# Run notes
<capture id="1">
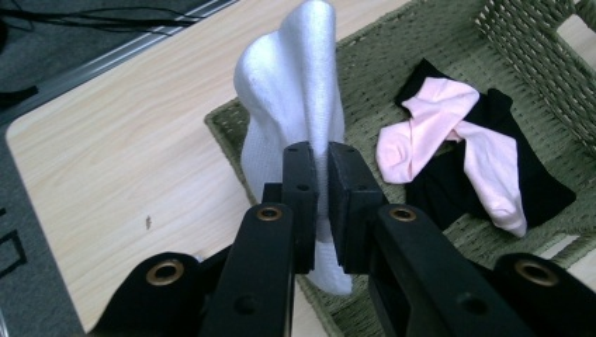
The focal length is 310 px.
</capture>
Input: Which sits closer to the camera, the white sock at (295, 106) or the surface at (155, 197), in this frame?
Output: the white sock at (295, 106)
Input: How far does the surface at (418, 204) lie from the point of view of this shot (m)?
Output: 0.351 meters
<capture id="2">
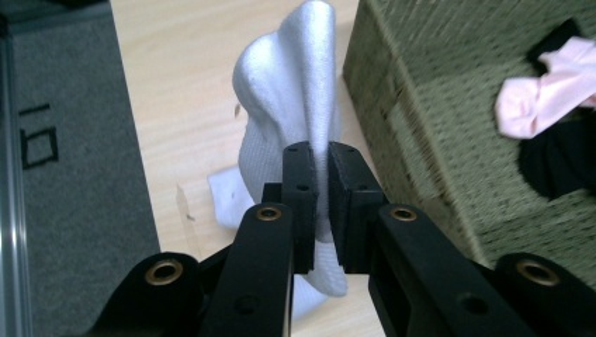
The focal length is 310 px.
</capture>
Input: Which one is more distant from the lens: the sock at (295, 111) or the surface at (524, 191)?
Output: the surface at (524, 191)
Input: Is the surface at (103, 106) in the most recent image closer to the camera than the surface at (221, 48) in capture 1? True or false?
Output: false
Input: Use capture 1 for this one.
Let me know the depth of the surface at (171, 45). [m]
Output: 0.432 meters
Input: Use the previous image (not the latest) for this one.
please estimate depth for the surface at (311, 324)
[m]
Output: 0.331 meters
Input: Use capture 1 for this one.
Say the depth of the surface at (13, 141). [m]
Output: 0.399 meters
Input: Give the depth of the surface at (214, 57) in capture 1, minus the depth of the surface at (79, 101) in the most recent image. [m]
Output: -0.613 meters
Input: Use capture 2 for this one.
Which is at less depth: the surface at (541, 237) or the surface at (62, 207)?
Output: the surface at (541, 237)
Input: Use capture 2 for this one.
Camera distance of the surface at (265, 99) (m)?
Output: 0.148 meters
